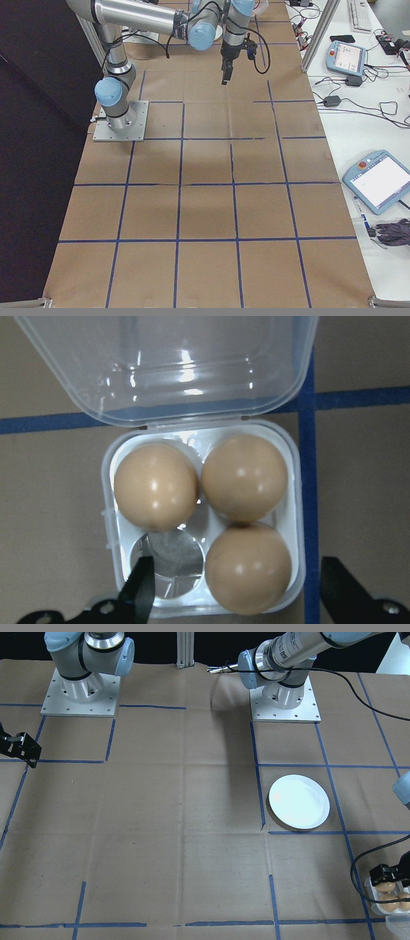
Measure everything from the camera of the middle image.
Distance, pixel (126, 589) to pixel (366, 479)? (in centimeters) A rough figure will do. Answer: 15 centimeters
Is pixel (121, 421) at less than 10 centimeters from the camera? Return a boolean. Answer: false
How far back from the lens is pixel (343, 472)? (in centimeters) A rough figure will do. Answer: 18 centimeters
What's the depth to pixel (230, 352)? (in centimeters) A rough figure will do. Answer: 18 centimeters
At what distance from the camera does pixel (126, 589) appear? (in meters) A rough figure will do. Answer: 0.12 meters
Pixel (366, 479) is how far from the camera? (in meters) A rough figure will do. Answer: 0.18 meters
